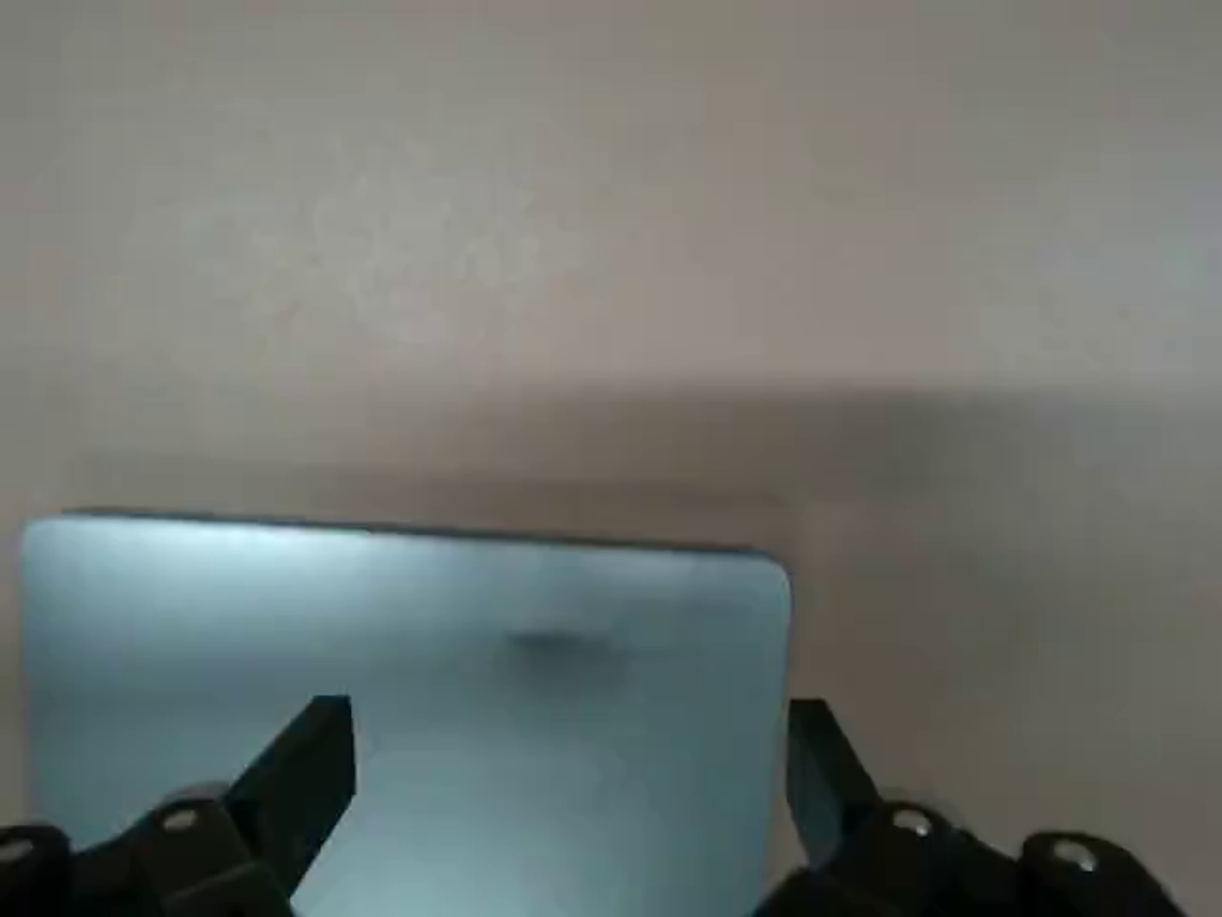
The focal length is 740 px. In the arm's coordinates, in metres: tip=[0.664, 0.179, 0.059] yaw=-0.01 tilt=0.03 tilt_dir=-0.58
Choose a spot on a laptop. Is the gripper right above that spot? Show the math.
Laptop: at (566, 705)
Spot straight below the gripper: (583, 621)
Offset right in the image ~ -0.005 m
Offset up in the image ~ -0.025 m
Image right, in the arm's axes = (cos(yaw), sin(yaw)) = (cos(-0.01), sin(-0.01)) = (1.000, -0.010)
Image up, in the arm's axes = (-sin(yaw), cos(yaw)) = (0.010, 1.000)
Move = offset right * image right + offset up * image up = -0.005 * (1.000, -0.010) + (-0.025) * (0.010, 1.000) = (-0.005, -0.025) m
Goal = tip + move = (0.664, 0.179) + (-0.005, -0.025) = (0.659, 0.154) m
Length of the move = sqrt((-0.005)**2 + (-0.025)**2) = 0.025 m
Lined up (within 0.02 m)? 0.025 >= 0.02, so no
